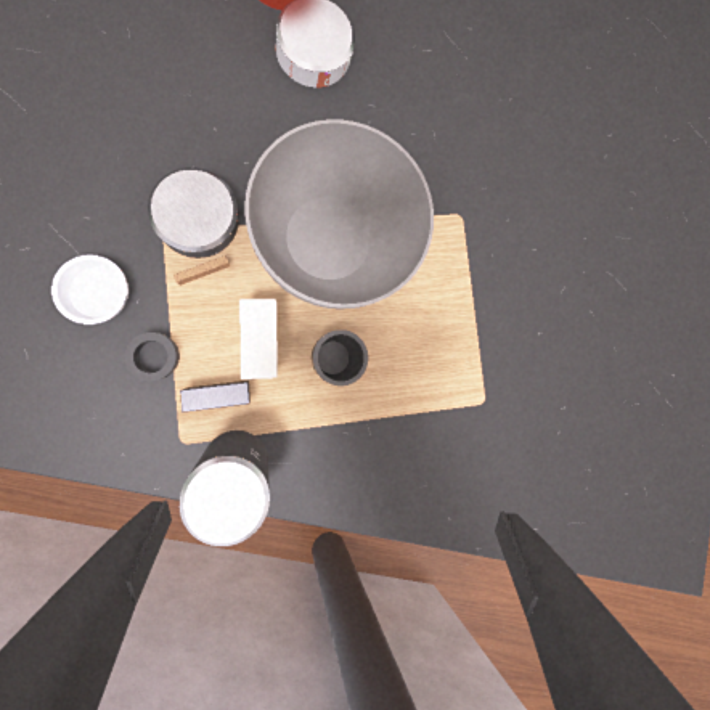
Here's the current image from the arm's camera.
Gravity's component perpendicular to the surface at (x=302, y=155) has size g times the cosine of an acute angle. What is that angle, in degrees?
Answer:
70 deg.
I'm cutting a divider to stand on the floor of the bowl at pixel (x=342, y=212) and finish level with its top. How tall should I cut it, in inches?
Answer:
3.2 inches.
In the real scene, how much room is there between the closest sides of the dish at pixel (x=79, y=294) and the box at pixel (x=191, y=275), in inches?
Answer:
1.8 inches.
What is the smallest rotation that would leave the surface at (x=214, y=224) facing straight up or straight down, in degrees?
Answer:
0 deg.
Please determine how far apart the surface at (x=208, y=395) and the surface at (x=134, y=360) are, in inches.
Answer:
3.3 inches.
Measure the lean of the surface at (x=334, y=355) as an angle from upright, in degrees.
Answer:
90 deg.
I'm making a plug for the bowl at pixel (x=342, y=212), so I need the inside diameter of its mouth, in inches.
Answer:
6.6 inches.
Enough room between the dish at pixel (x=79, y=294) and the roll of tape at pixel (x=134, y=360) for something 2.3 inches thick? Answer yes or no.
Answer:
No.
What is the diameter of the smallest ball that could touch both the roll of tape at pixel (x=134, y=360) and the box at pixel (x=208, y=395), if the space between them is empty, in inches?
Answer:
0.8 inches.
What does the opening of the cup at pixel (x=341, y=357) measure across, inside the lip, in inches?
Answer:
1.8 inches.
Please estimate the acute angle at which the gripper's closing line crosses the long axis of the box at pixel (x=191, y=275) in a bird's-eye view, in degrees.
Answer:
25 deg.
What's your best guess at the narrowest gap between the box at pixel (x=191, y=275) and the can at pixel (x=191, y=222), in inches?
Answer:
0.3 inches.
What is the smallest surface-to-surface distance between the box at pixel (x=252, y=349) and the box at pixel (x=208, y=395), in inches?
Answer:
0.2 inches.
